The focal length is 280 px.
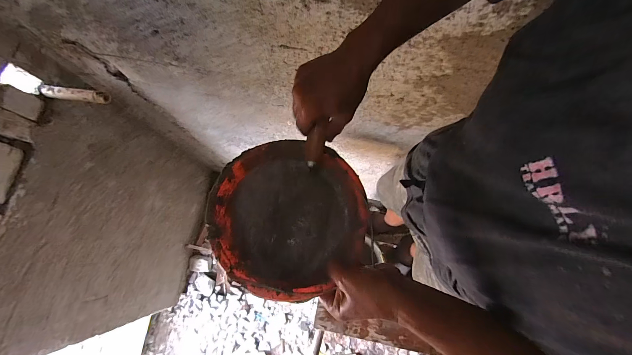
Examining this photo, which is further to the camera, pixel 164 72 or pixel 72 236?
pixel 72 236

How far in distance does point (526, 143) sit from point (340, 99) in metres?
0.234

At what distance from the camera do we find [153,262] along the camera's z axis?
8.065 ft

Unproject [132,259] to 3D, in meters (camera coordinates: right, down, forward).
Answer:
(-1.306, 0.589, 2.026)

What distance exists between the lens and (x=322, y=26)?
2.652 ft

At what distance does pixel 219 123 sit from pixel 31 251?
3.581 feet

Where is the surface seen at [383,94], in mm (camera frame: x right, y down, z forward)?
(255, -317, 1079)

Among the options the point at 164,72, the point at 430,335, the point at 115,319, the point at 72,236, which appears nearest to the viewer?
the point at 430,335

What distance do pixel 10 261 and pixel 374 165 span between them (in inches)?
76.31

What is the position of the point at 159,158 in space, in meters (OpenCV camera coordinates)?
(-1.207, -0.144, 2.189)

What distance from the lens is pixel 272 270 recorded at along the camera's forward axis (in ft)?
1.536

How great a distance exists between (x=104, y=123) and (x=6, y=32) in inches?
23.48

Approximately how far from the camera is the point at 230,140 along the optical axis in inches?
79.47

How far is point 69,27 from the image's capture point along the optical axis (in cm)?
106.6

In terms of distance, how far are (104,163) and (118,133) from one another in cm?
20.0

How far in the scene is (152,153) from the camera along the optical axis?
83.17 inches

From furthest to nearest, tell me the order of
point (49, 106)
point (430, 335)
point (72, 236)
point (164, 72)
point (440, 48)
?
point (72, 236) → point (49, 106) → point (164, 72) → point (440, 48) → point (430, 335)

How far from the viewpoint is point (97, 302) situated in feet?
5.908

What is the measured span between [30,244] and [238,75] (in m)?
1.296

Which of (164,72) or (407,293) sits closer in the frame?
(407,293)

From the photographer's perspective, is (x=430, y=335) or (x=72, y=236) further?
(x=72, y=236)

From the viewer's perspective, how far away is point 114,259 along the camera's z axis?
187.0 cm

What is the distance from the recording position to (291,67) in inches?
40.43
